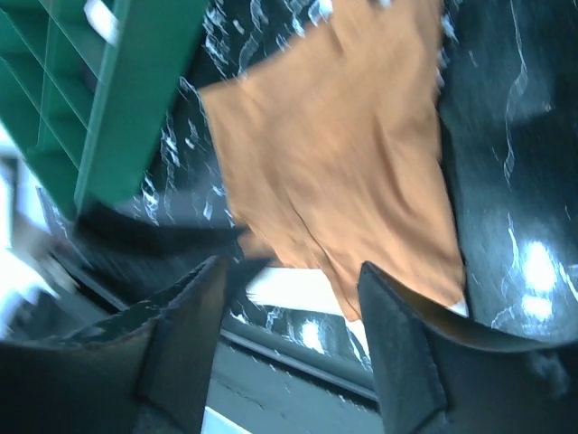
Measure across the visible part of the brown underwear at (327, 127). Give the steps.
True span ≈ 20.9 cm
Edge pixels: (319, 26), (342, 309)
Span in pixels = √((342 − 319)² + (309 − 26)²) = 284 px
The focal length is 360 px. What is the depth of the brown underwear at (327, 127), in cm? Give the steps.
Distance = focal length × true span / span in pixels = 360 × 20.9 / 284 = 26.5 cm
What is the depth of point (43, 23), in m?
0.402
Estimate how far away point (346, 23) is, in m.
0.228
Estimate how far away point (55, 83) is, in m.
0.361
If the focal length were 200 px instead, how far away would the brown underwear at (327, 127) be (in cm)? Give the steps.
Distance = focal length × true span / span in pixels = 200 × 20.9 / 284 = 14.7 cm
